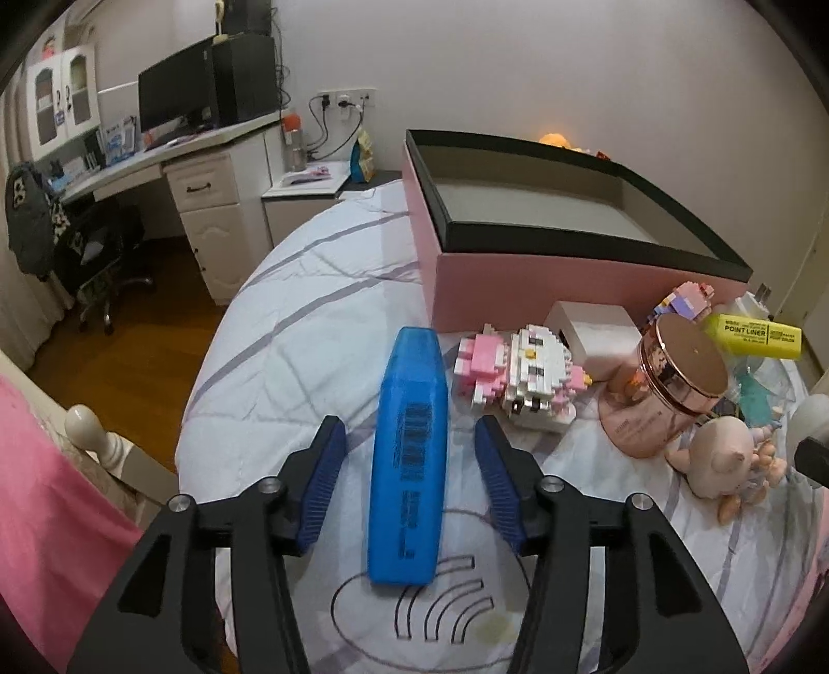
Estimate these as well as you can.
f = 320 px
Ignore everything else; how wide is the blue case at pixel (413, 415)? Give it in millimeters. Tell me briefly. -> I'd say 22 mm.
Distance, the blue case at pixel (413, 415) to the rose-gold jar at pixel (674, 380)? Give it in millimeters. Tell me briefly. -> Around 95 mm.
